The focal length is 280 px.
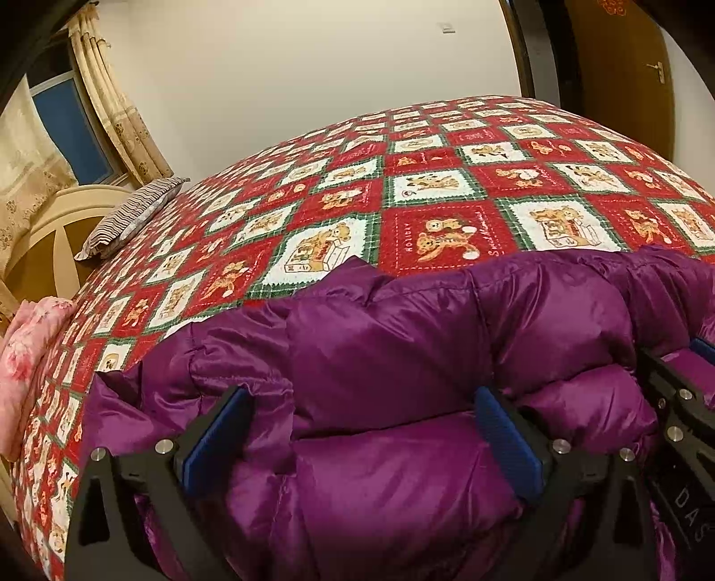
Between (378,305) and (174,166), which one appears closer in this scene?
(378,305)

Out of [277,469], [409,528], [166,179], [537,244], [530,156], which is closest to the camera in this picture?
[409,528]

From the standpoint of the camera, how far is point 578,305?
0.089m

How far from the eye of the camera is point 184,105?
1147 mm

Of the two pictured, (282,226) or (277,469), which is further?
(282,226)

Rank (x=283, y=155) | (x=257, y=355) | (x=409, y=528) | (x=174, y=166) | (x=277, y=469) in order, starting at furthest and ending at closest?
(x=174, y=166) → (x=283, y=155) → (x=257, y=355) → (x=277, y=469) → (x=409, y=528)

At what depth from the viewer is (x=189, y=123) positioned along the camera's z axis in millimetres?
1249

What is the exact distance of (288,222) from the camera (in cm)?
27.2

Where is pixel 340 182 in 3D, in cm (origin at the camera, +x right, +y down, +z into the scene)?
(-2.4, -15.5, 31.5)

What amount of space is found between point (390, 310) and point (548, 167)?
277mm

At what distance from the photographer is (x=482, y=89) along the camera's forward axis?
1.219 metres

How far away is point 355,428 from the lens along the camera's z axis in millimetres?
100

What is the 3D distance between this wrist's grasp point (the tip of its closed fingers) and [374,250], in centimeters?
9.7

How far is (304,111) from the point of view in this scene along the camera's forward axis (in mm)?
1341

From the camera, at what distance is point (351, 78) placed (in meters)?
1.209

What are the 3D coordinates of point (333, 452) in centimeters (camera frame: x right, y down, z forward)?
(-1.0, 5.4, 9.2)

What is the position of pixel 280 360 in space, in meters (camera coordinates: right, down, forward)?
(-0.036, 0.024, 0.119)

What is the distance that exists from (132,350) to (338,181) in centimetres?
32.5

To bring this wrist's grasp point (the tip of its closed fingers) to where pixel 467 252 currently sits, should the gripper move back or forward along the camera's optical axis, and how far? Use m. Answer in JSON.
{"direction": "forward", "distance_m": 0.034}

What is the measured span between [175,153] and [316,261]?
76.94 inches

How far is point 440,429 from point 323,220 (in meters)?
0.213

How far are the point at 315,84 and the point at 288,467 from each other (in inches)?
71.29

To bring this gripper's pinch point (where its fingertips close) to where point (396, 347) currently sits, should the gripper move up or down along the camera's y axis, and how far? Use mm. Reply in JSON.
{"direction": "up", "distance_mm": 21}

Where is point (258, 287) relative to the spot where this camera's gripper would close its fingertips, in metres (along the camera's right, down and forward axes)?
(-0.078, -0.051, 0.072)

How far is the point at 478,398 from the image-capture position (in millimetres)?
94

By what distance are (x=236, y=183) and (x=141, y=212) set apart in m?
0.713
